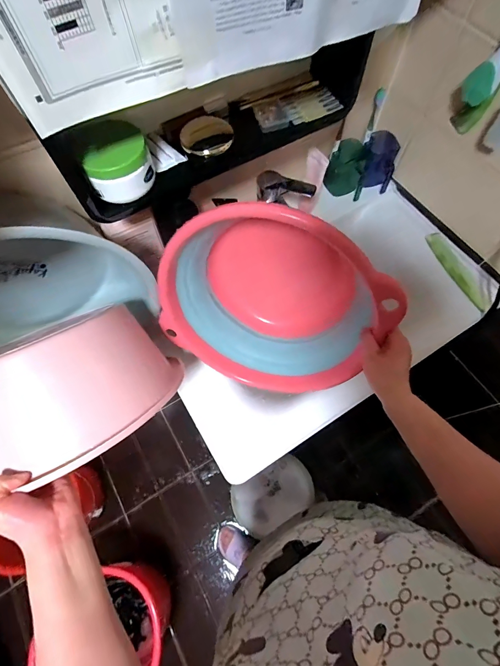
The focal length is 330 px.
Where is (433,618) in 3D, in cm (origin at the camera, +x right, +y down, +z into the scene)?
(13.2, 20.6, 23.5)

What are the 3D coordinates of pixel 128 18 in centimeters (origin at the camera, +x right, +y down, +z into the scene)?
(-10.4, -27.0, 28.1)

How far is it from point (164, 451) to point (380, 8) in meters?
1.498

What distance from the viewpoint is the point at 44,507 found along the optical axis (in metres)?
0.353

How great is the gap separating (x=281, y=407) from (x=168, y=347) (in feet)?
0.812

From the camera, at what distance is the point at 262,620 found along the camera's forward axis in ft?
1.194

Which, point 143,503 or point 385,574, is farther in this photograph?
point 143,503

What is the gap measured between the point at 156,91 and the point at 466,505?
1.898 ft

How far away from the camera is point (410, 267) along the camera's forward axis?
0.823 meters

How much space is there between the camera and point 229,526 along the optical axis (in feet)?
4.278

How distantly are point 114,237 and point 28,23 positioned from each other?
33.0 cm

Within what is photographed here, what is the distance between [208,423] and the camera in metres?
0.621

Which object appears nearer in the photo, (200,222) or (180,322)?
(200,222)

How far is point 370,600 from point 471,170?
755mm

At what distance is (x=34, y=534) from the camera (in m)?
0.330

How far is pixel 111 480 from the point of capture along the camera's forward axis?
1.391 metres

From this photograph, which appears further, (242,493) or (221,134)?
(242,493)

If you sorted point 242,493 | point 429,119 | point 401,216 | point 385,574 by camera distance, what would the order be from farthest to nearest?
point 242,493
point 401,216
point 429,119
point 385,574

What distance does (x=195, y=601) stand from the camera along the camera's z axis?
1220 millimetres

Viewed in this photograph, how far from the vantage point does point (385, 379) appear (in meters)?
0.451

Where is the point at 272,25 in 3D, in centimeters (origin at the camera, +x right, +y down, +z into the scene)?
(2.3, -31.4, 33.3)

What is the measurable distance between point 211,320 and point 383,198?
0.551 metres

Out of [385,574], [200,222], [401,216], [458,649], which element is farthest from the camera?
[401,216]
